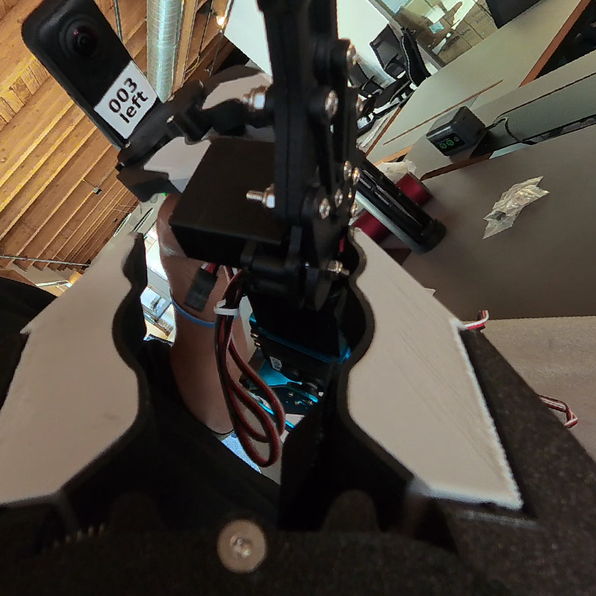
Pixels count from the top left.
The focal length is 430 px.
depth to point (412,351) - 8.9 centimetres
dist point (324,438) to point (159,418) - 29.4 centimetres
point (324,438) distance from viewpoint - 9.8 centimetres
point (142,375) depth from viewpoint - 7.9 centimetres
